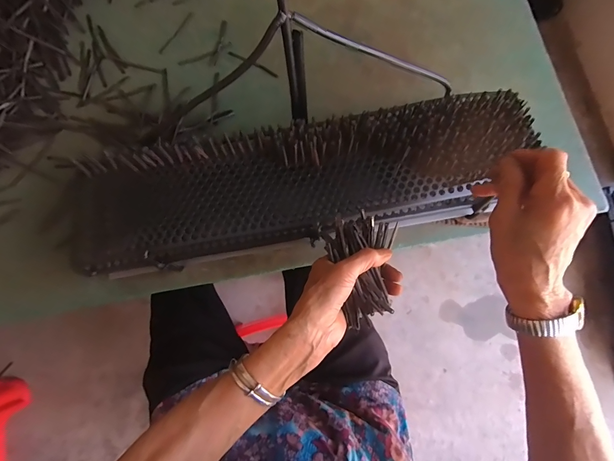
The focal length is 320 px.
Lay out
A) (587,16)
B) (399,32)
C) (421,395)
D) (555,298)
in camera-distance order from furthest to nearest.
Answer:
(587,16), (421,395), (399,32), (555,298)

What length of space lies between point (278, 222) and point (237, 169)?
3.63 inches

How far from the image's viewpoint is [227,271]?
479mm

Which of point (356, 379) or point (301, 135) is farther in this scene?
point (356, 379)

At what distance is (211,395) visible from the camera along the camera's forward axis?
0.981 ft

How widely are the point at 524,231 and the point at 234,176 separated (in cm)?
32.3

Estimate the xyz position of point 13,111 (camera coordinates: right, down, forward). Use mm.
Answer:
(-477, -194, 515)

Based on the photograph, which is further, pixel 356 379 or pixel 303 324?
pixel 356 379

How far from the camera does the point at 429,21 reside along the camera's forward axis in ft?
1.842

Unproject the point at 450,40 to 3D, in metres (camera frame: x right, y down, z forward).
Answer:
(0.254, -0.335, 0.558)

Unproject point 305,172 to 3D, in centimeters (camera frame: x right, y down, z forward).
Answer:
(-0.1, -7.5, 40.8)

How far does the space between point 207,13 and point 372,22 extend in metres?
0.295

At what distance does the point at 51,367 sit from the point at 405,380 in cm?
118.2

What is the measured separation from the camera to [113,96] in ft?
1.732

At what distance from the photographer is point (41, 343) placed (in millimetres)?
1101

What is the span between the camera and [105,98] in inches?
20.77

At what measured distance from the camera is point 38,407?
998mm

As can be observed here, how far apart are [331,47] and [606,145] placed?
1.287 metres

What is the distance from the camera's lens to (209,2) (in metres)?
0.574

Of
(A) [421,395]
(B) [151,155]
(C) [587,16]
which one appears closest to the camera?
(B) [151,155]

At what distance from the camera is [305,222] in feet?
1.263

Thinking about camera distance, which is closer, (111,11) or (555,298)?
(555,298)

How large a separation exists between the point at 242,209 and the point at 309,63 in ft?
1.050
